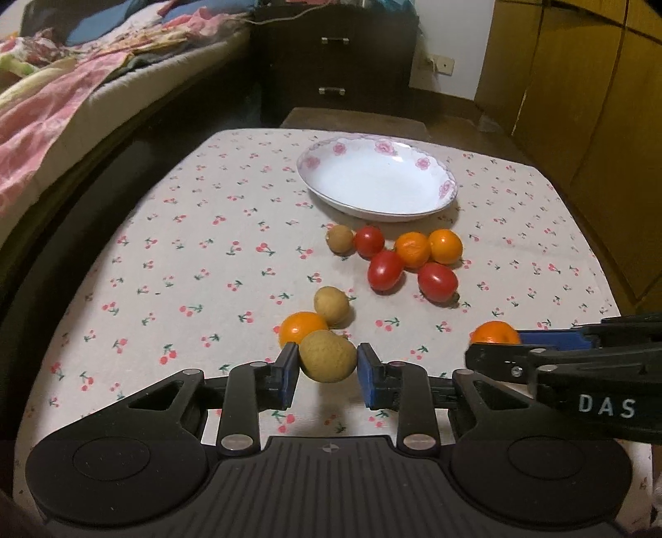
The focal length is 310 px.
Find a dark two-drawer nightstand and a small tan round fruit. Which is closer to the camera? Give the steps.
Dark two-drawer nightstand: pixel (336, 56), depth ≈ 88.6 cm
Small tan round fruit: pixel (327, 355), depth ≈ 14.4 cm
Depths: 14.4 < 88.6
Closer: small tan round fruit
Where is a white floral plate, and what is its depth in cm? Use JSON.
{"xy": [373, 178], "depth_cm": 37.8}
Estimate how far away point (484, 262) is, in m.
0.298
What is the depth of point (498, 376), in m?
0.131
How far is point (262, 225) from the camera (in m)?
0.312
